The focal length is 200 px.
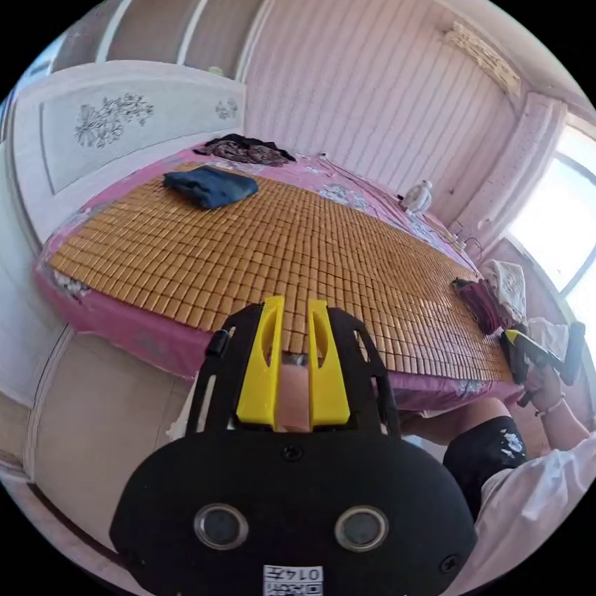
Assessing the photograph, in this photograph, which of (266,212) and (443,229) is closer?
(266,212)

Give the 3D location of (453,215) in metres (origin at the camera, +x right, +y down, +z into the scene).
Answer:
(1.824, -0.963, 1.767)

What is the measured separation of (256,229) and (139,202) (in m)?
0.403

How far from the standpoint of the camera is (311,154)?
1584 mm

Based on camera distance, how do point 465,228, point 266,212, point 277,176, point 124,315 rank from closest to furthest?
point 124,315
point 266,212
point 277,176
point 465,228

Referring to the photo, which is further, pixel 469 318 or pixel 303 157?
pixel 303 157

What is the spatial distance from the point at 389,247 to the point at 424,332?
39.7 centimetres

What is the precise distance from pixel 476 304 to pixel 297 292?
0.775m

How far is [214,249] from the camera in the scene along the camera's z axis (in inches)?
16.64

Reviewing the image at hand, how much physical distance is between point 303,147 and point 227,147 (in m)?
0.947

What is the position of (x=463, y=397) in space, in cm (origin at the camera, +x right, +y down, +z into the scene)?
(50.0, 30.1, 42.5)

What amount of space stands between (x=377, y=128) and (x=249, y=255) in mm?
1863

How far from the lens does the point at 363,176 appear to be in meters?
1.685

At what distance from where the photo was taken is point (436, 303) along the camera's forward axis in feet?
1.942

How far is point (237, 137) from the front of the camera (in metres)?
1.031

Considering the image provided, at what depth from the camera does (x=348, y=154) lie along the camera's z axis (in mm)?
1538

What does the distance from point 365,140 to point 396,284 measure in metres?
1.665

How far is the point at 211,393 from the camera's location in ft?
0.217

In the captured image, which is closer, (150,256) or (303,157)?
(150,256)

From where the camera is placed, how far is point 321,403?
6.5cm

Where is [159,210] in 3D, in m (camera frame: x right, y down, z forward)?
(-0.403, -0.252, 0.457)

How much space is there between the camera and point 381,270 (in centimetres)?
60.5

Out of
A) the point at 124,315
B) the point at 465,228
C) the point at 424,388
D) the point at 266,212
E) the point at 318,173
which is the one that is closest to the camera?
the point at 124,315
